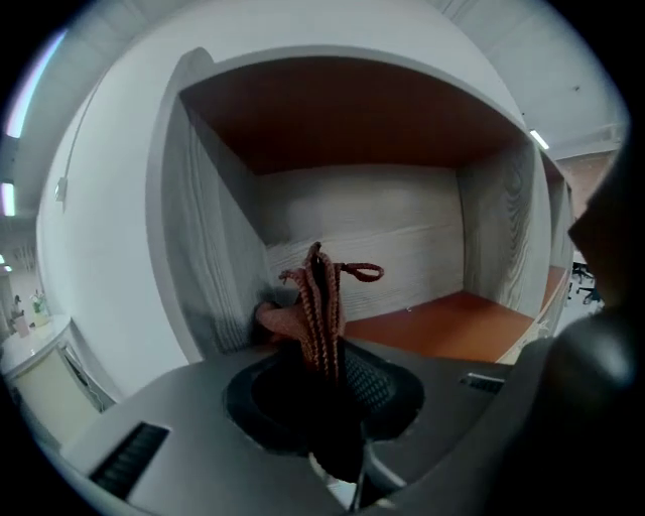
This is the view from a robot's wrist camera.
1. What margin of depth does the spot at <449, 287> have over the cloth at pixel <316, 301>? (in centimeters) Leave out the unit.
11
2. What's the z-distance of the spot at <277, 177> from the camera? (in centimeters) Leave out the unit.
16
3. Quick one: depth of the spot at <263, 213>? (in centimeters) Leave out the unit.
16
4. Quick one: depth of the spot at <437, 163>? (in centimeters) Leave out the unit.
16
5. If I'm looking through this camera, how far away is the spot at <401, 213>? (in centimeters) Leave out the unit.
18
6. In terms of depth, which comes first from the camera: the spot at <401, 313> or the spot at <383, 145>?
spot at <383, 145>
